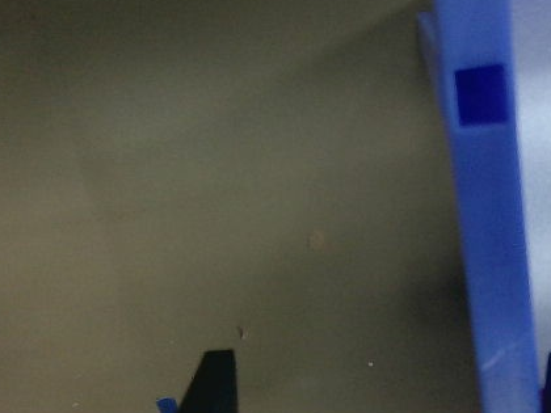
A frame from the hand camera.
<question>Depth to point column 521, row 349, please. Measure in cm.</question>
<answer>12.2</answer>
<question>Depth to point column 101, row 122, please. Measure in cm.</question>
<answer>26.4</answer>
<question>Depth to point column 332, row 274, please. Measure in cm.</question>
<answer>26.8</answer>
<question>Depth to point column 348, row 50, please. Measure in cm.</question>
<answer>23.3</answer>
<question>Depth to point column 26, row 403, please. Measure in cm.</question>
<answer>32.5</answer>
<question>Depth to point column 106, row 148, please. Measure in cm.</question>
<answer>26.8</answer>
<question>Depth of point column 194, row 314 from the viewer? Measure in cm.</question>
<answer>28.8</answer>
<question>Please compute the straight-line distance between point column 348, row 50 and point column 101, row 122. Measure in cm.</question>
<answer>10.9</answer>
